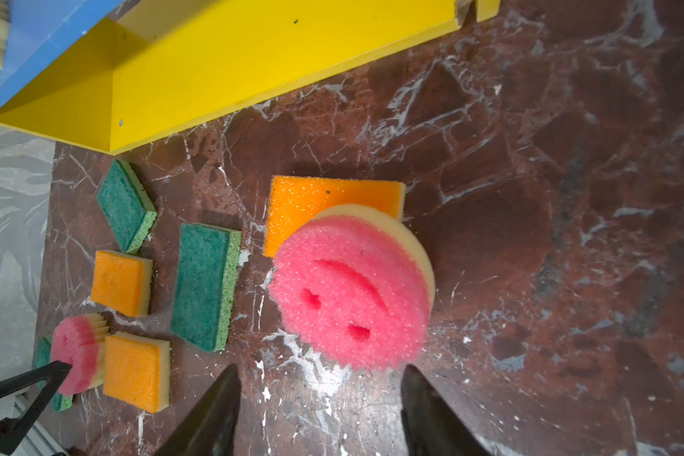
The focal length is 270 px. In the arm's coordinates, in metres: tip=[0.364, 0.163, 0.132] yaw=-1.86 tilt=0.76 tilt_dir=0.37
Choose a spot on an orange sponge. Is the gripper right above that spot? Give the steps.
Orange sponge: at (309, 203)
Going straight down, the gripper lands at: (377, 327)
Error right in the picture ≈ -0.064 m
Error up in the picture ≈ 0.080 m
Picture right, in the arm's axes = (cos(yaw), sin(yaw)) = (cos(-1.86), sin(-1.86)) = (-0.285, -0.958)
Picture up, in the arm's axes = (-sin(yaw), cos(yaw)) = (0.958, -0.285)
Move = error right · picture right + error up · picture up = -0.064 · (-0.285, -0.958) + 0.080 · (0.958, -0.285) = (0.095, 0.039) m
New position = tip + move = (0.364, 0.163) + (0.095, 0.039) = (0.459, 0.202) m
Length of the move = √(0.095² + 0.039²) = 0.103 m
Lined up (within 0.02 m)? 0.103 ≥ 0.02, so no
